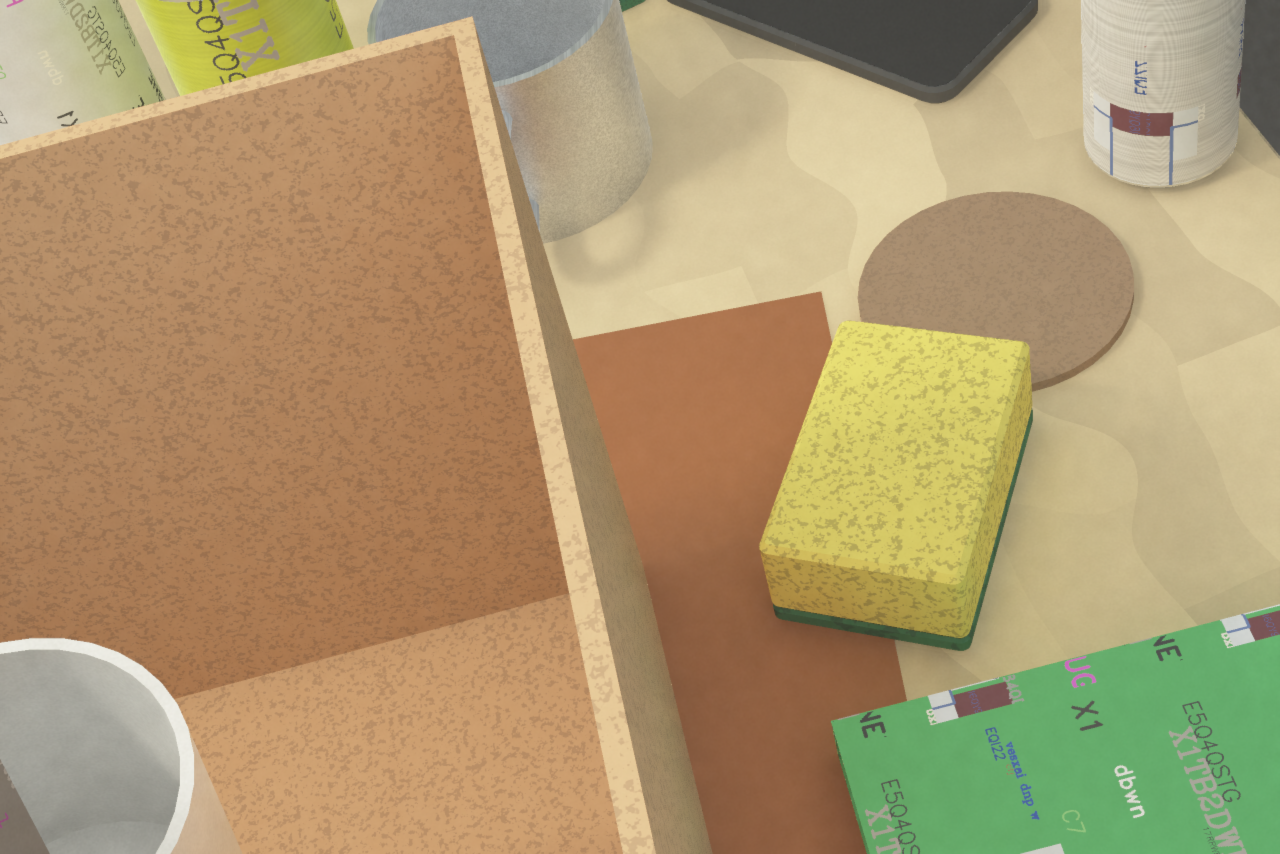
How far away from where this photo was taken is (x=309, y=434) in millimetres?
549

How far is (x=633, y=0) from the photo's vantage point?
81.3 cm

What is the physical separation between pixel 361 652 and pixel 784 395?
0.16 m

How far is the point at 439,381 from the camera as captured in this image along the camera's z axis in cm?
54.3

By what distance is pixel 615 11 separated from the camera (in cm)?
70.1

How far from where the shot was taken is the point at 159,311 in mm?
506

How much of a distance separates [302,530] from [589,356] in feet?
0.49

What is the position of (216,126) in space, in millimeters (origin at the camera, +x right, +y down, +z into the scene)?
(-100, -71, 467)

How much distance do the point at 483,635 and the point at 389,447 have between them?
0.09 meters

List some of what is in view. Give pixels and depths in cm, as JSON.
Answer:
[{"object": "sponge", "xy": [900, 484], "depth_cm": 58.4}]

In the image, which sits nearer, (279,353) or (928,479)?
(279,353)

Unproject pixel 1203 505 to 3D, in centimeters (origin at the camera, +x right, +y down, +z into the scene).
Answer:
(17.2, 2.4, 60.4)

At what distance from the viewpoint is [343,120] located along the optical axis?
473 mm

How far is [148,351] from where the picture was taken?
0.52m

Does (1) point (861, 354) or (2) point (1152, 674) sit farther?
(1) point (861, 354)

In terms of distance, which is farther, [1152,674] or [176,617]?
[176,617]

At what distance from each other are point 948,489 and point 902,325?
4.12 inches

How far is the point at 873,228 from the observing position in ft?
2.32
